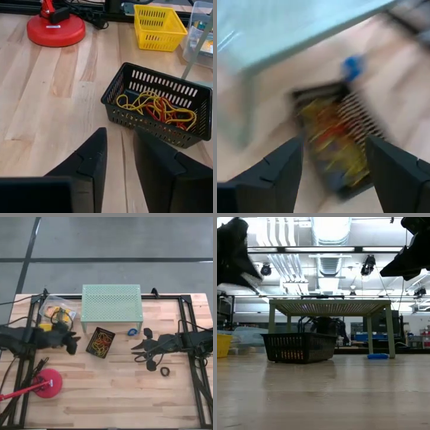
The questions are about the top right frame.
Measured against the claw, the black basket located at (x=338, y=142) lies right.
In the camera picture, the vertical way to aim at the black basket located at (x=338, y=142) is down.
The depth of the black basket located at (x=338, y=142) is 0.288m.
